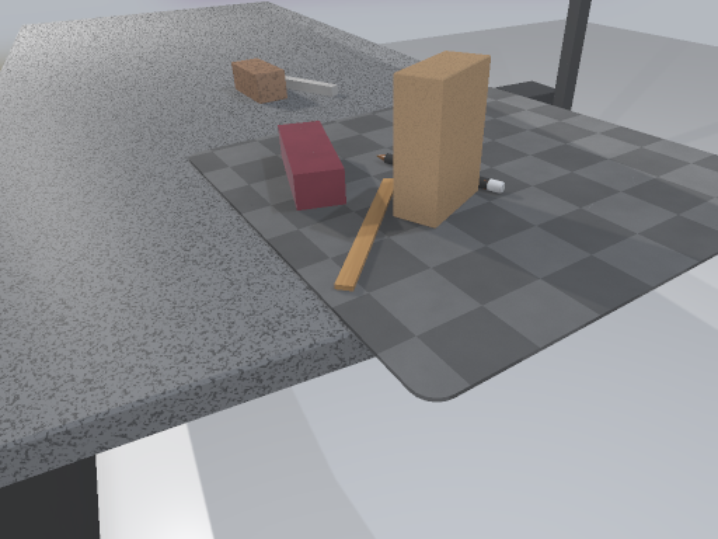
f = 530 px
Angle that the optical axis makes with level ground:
34°
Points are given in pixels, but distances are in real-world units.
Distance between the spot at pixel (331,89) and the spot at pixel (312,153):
28.9 centimeters
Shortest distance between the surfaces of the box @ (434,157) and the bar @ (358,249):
0.7 centimeters
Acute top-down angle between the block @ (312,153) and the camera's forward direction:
11°
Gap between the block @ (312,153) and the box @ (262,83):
19.5 centimeters
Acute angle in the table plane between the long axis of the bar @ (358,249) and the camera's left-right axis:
77°
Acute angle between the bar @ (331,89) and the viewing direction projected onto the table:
52°
